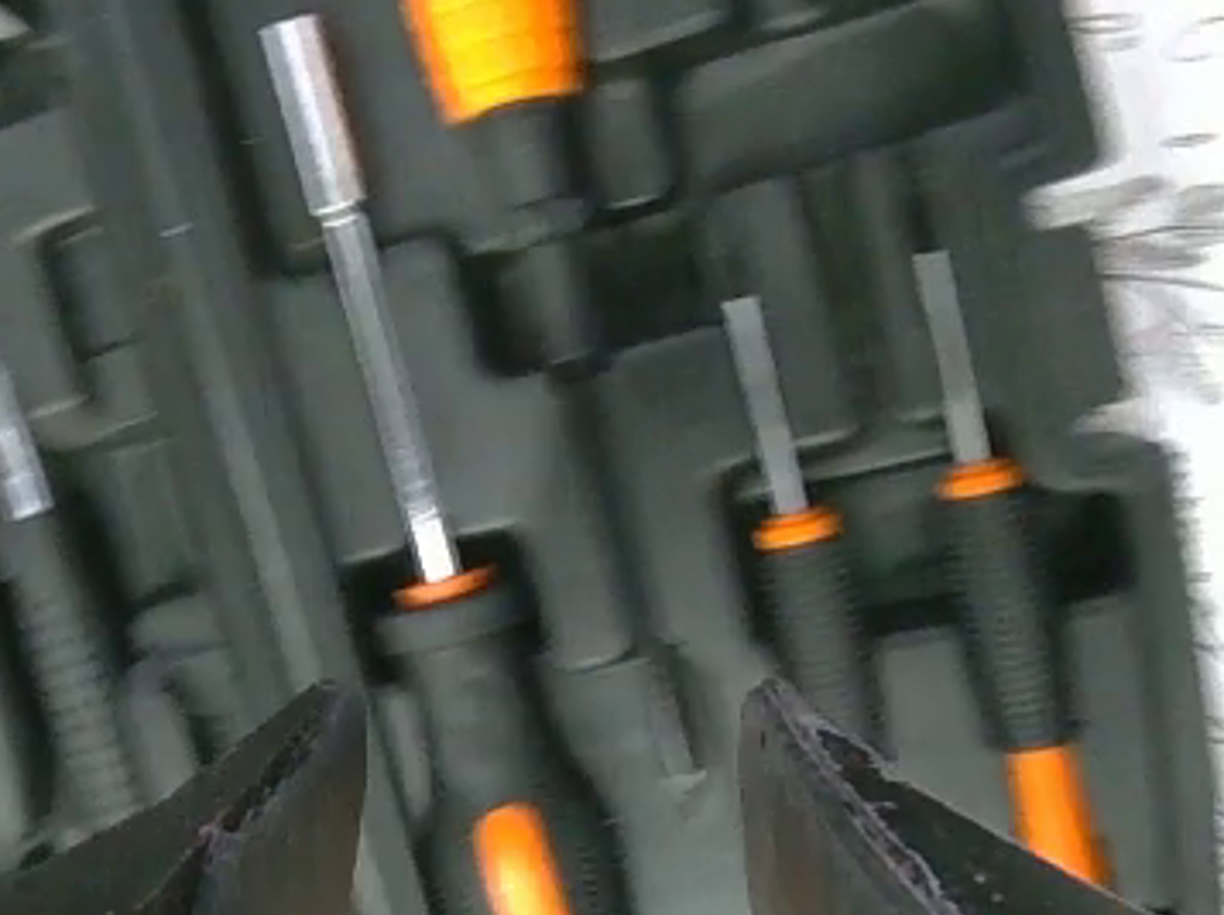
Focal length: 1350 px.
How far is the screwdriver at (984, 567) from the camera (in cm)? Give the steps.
Actual span ≈ 1.3 cm
Edges: (955, 573), (1039, 557)
Apparent span = √((1039 - 955)² + (573 - 557)²) = 86 px
Depth = focal length × actual span / apparent span = 1350 × 1.3 / 86 = 20.4 cm
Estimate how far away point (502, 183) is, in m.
0.222
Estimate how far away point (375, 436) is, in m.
0.237
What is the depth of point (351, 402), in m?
0.236
